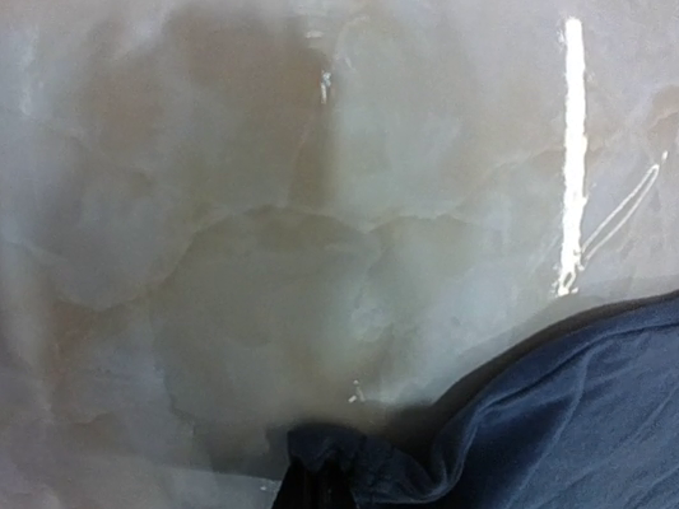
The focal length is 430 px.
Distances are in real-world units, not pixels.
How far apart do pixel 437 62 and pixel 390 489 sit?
0.094 metres

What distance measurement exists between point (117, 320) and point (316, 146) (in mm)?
50

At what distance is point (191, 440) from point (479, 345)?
0.222 ft

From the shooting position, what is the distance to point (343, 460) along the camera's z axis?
3.60 inches

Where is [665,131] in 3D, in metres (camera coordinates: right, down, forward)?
(0.080, -0.030, 0.083)

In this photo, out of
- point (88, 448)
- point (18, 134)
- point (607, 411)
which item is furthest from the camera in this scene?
point (607, 411)

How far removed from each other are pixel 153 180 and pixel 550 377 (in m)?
0.098

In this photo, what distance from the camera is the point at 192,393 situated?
84 millimetres

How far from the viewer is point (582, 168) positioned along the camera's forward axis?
0.082 meters

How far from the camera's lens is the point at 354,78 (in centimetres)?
7.0

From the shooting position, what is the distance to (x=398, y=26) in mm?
68

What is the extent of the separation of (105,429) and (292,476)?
0.044 metres

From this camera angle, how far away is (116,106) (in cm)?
6.4

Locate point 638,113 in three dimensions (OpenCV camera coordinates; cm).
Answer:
(6.9, -3.2, 8.0)

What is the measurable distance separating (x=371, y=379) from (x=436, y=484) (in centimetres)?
3.6

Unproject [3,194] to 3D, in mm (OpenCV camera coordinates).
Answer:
(-64, -12, 65)

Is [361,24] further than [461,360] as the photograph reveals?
No

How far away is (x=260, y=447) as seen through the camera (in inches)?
3.57

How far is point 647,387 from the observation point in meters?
0.107

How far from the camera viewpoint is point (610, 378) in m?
0.101

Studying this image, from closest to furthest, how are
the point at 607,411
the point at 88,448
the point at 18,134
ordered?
1. the point at 18,134
2. the point at 88,448
3. the point at 607,411

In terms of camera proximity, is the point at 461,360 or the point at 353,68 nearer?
the point at 353,68

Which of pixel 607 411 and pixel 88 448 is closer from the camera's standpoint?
pixel 88 448
